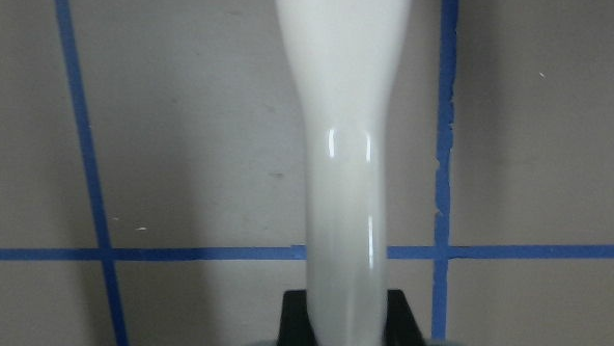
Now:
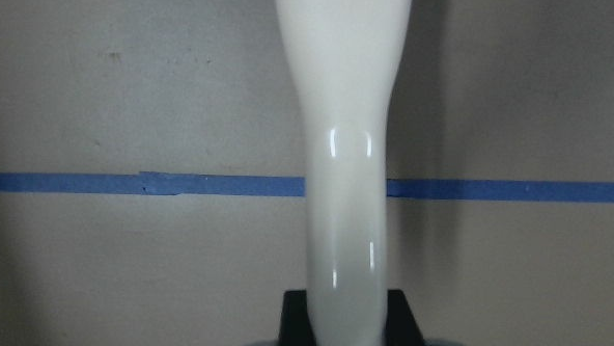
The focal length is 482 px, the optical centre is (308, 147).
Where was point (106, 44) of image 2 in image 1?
[276, 169]
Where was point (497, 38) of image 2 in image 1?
[523, 158]
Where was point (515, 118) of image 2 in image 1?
[540, 206]
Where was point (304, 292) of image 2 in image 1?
on the gripper
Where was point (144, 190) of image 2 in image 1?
[295, 257]
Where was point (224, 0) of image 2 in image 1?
hidden
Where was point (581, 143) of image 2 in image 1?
[585, 220]
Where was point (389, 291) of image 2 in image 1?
on the gripper
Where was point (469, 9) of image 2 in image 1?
[504, 141]
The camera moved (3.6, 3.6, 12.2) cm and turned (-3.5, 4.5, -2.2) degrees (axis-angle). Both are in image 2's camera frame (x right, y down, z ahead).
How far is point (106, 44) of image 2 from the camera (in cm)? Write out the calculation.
Same point in image 1: (276, 169)
Lens distortion: small
Corrected for the turn = (276, 169) rotated by (3.5, -4.5, 2.2) degrees = (237, 138)
Disparity in x = 237 - 106 = 131 px
Pixels from centre = 237 - 308 = -71 px
Depth = (focal length × move right - pixels from centre × move ahead) / disparity = (482 × 3.6 - (-71) × 12.2) / 131 = (1735.2 - (-866.2)) / 131 = 2601.4 / 131 = 19.9 cm
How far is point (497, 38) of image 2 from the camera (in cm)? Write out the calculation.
Same point in image 1: (523, 158)
Lens distortion: small
Corrected for the turn = (523, 158) rotated by (3.5, -4.5, 2.2) degrees = (479, 136)
Disparity in y = 136 - 38 = 98 px
Pixels from centre = 136 - 147 = -11 px
Depth = (focal length × move down - pixels from centre × move ahead) / disparity = (482 × 3.6 - (-11) × 12.2) / 98 = (1735.2 - (-134.2)) / 98 = 1869.4 / 98 = 19.1 cm
